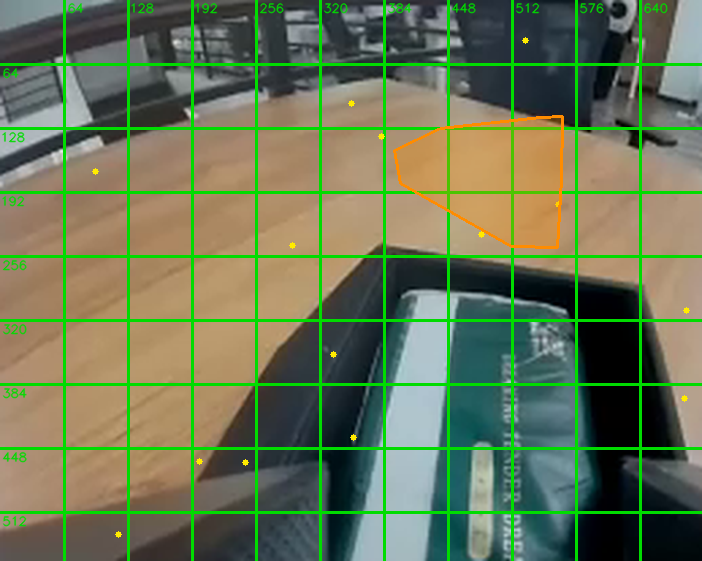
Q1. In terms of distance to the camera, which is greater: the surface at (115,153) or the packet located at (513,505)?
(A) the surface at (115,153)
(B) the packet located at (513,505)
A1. A

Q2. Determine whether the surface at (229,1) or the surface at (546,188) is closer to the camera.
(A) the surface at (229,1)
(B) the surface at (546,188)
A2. B

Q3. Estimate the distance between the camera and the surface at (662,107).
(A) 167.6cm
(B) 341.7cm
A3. B

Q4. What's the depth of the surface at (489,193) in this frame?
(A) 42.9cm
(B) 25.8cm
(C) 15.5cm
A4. A

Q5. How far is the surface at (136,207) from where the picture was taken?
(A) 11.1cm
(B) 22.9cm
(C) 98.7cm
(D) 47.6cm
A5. D

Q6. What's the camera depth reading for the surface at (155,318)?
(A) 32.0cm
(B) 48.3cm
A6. A

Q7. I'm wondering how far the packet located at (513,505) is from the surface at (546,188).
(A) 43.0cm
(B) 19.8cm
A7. A

